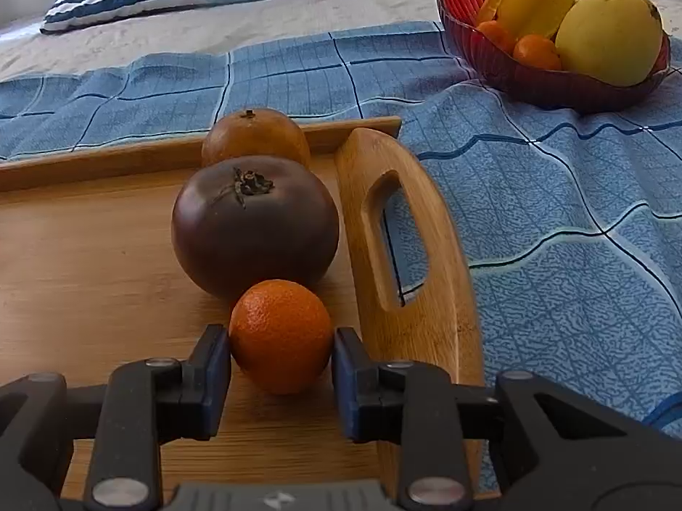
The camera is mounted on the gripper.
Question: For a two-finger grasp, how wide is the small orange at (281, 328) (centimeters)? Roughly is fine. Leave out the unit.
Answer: 3

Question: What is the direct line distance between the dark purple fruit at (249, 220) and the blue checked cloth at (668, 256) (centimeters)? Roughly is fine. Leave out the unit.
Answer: 18

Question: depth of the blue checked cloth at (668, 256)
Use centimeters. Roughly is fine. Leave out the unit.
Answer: 19

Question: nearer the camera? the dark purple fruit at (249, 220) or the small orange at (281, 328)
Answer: small orange

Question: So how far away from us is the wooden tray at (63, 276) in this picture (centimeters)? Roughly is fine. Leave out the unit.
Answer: 24

